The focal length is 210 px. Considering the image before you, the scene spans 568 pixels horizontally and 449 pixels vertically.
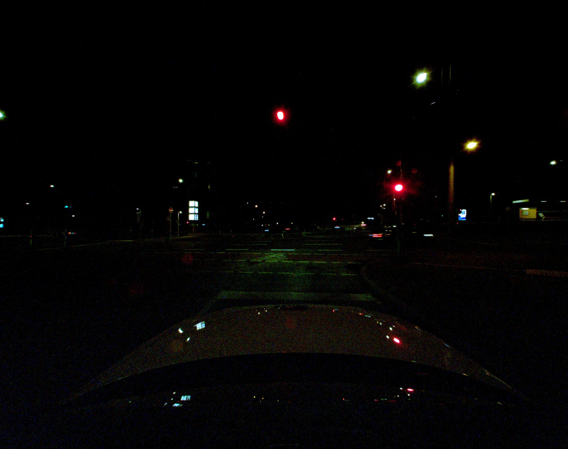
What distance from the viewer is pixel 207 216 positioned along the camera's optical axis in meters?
59.2

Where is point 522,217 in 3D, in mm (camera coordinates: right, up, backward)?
(35180, 861, -31825)

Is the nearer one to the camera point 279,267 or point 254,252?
point 279,267

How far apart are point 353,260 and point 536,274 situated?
537 centimetres

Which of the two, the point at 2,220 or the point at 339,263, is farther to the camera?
the point at 2,220

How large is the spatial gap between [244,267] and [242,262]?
112cm

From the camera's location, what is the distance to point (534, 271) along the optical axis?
5988 mm

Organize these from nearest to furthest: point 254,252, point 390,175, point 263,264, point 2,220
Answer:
point 263,264, point 254,252, point 390,175, point 2,220

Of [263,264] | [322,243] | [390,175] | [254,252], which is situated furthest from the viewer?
[390,175]

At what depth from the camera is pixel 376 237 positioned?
47.7 ft

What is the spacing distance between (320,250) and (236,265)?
6043mm

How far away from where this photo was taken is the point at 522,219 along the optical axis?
105 ft

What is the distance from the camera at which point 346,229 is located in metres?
32.6

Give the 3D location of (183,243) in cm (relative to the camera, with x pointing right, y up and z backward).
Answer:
(-1023, -195, -2086)

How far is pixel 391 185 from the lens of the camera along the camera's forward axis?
4942 centimetres

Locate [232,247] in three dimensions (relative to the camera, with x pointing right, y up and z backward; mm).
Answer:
(-3874, -1682, -14944)

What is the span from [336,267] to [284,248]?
6.43 metres

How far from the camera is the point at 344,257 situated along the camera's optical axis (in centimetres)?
1011

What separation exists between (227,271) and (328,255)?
5721mm

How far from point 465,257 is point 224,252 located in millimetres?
11659

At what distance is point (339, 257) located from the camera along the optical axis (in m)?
10.1

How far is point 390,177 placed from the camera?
163ft

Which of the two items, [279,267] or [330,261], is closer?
[279,267]
